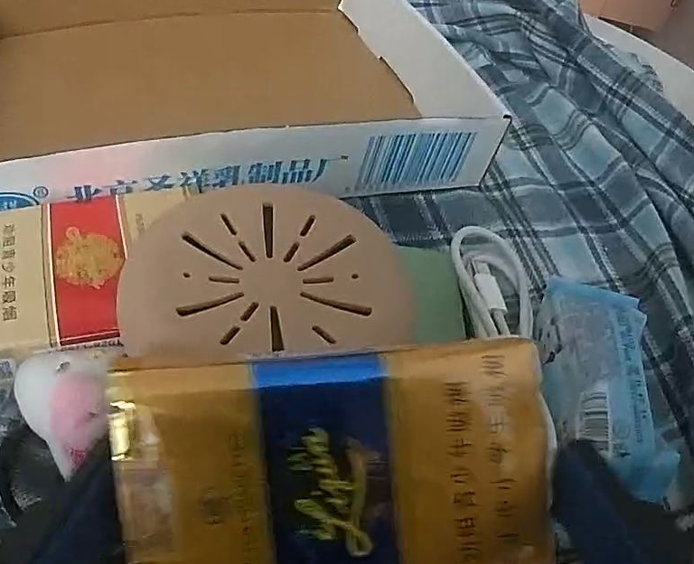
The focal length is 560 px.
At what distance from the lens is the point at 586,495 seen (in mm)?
91

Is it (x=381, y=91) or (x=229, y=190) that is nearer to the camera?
(x=229, y=190)

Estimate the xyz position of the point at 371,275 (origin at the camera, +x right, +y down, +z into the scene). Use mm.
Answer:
(7, -2, 149)

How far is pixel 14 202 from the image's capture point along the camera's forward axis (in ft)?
0.531

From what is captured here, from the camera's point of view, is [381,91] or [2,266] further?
[381,91]

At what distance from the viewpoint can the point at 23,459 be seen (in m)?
0.122

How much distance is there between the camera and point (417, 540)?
3.88 inches

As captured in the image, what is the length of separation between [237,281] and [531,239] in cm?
14.4

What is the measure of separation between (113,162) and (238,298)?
0.071 metres

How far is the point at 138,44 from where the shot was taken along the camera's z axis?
0.903 ft

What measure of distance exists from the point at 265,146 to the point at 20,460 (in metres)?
0.127

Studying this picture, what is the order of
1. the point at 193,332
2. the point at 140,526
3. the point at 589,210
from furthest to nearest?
1. the point at 589,210
2. the point at 193,332
3. the point at 140,526

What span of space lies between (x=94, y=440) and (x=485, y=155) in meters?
0.189

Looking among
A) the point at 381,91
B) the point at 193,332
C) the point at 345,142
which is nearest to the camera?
the point at 193,332

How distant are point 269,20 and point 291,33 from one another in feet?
0.070

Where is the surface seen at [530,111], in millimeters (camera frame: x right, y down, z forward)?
(106, -98, 298)

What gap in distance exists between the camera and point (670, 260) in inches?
8.70

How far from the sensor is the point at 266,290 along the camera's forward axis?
142 millimetres

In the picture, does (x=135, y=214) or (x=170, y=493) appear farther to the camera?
(x=135, y=214)

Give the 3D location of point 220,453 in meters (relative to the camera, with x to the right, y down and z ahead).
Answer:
(-0.023, 0.031, 0.095)

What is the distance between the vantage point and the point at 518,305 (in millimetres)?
200

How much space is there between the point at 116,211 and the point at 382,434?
0.390ft

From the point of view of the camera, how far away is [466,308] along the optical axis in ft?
0.614
